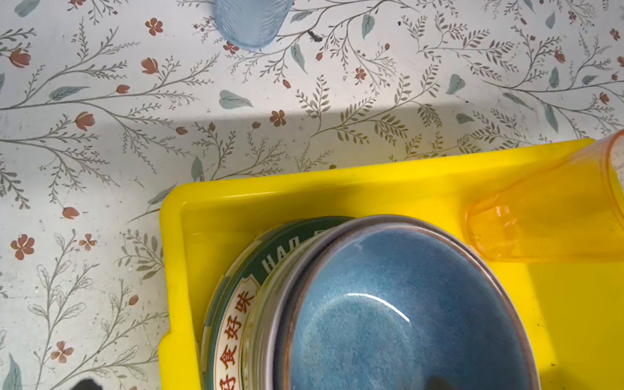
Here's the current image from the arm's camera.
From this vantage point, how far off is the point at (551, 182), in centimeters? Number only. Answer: 29.8
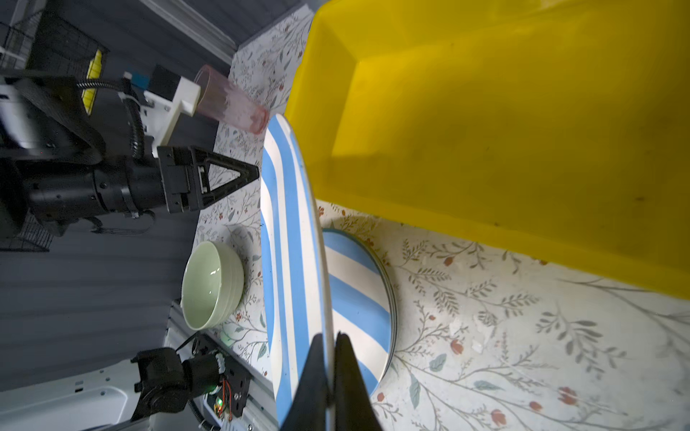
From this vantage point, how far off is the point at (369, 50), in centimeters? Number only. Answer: 35.5
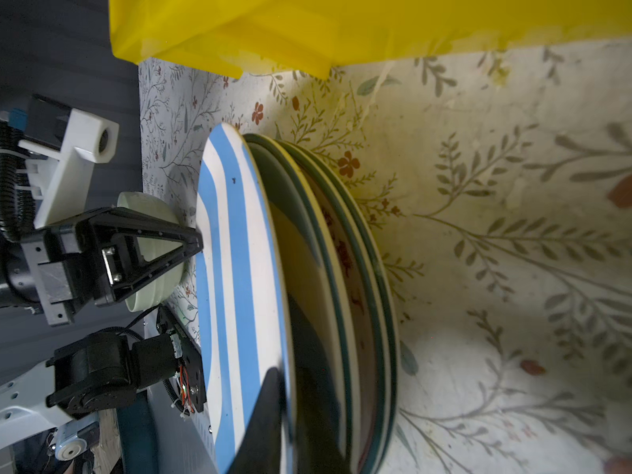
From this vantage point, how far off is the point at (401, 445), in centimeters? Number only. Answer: 14.3
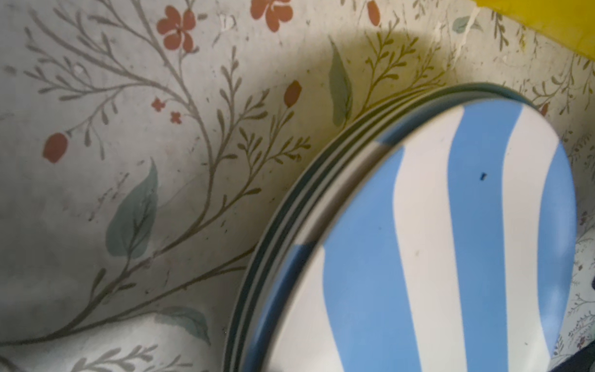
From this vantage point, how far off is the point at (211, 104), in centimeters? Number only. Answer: 11.2
